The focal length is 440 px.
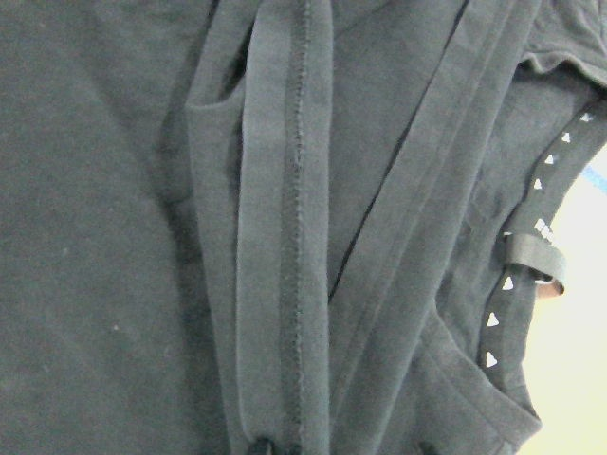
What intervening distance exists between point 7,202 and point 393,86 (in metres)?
0.16

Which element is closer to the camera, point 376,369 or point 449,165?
point 376,369

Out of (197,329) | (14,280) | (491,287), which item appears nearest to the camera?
(14,280)

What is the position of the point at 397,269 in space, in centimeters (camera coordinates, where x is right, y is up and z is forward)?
(4.0, -1.9, 18.6)

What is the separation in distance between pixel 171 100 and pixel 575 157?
0.688ft

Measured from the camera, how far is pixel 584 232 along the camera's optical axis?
24.2 centimetres

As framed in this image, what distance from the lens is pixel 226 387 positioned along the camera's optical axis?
0.16 meters

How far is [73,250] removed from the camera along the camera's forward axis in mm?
147

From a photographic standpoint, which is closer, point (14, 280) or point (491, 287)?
point (14, 280)

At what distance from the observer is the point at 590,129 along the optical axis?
24.3 centimetres

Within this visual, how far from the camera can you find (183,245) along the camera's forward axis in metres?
0.16

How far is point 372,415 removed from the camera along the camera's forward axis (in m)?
0.17

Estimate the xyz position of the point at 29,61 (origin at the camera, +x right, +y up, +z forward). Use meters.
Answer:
(-0.094, 0.057, 0.150)

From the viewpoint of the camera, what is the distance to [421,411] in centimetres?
19.0

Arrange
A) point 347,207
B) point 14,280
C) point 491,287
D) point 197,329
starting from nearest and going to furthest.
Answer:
point 14,280 → point 197,329 → point 347,207 → point 491,287

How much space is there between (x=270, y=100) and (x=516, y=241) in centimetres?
13.3

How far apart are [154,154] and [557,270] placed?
191 mm

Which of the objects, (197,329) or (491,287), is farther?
(491,287)

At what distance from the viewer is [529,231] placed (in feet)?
0.70

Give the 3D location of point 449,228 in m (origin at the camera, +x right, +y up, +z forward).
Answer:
(0.064, -0.001, 0.193)

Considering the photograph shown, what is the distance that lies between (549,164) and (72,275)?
229 millimetres

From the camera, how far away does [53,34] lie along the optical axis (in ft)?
0.51

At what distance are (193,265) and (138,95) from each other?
67 millimetres
